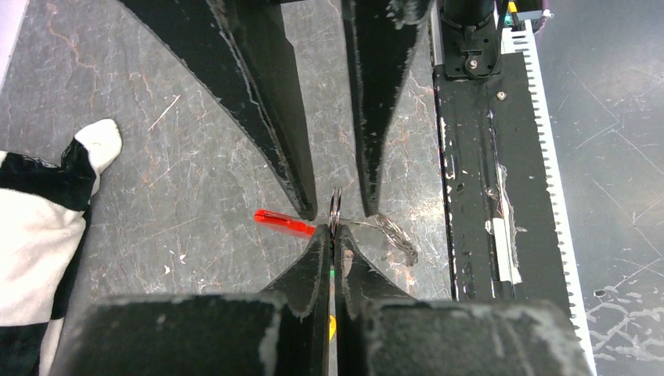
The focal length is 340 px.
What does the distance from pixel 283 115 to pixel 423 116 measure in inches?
14.50

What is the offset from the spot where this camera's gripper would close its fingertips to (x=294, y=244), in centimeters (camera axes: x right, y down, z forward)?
(-5.0, 5.0, 26.7)

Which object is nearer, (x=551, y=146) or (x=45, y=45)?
(x=551, y=146)

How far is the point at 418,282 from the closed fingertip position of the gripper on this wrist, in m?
0.27

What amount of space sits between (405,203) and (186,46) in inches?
14.14

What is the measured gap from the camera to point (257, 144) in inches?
3.79

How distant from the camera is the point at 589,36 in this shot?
1.403 ft

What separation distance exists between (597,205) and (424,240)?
0.19 meters

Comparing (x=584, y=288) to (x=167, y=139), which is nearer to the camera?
(x=584, y=288)

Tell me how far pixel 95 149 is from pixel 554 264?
23.78 inches

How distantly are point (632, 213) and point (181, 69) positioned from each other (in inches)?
24.37

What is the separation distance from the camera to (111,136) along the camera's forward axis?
0.49 m

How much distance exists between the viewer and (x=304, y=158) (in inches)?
4.64

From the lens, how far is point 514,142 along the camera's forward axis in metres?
0.41

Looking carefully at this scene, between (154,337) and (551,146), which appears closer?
(154,337)

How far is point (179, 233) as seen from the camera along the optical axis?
0.44m

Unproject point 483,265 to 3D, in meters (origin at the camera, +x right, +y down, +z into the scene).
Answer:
(0.163, 0.086, 0.376)

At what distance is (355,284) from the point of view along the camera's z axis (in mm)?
83

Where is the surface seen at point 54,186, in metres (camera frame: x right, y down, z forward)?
(-0.357, -0.003, 0.423)

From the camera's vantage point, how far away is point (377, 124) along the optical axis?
8.9 centimetres

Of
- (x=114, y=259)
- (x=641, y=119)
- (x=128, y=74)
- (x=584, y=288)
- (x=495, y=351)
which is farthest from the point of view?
(x=128, y=74)

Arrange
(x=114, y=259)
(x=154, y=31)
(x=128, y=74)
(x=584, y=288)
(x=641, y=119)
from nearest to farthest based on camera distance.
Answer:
(x=154, y=31) → (x=584, y=288) → (x=641, y=119) → (x=114, y=259) → (x=128, y=74)

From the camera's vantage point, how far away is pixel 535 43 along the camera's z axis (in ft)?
1.44

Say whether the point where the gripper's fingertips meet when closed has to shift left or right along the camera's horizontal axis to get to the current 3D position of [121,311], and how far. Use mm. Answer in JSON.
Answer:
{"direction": "left", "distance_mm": 19}

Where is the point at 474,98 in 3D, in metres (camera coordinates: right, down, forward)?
(0.174, -0.116, 0.430)

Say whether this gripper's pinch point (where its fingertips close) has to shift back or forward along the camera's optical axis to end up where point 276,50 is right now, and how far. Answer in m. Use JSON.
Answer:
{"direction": "back", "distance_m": 0.053}

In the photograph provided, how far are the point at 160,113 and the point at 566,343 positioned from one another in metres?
0.56
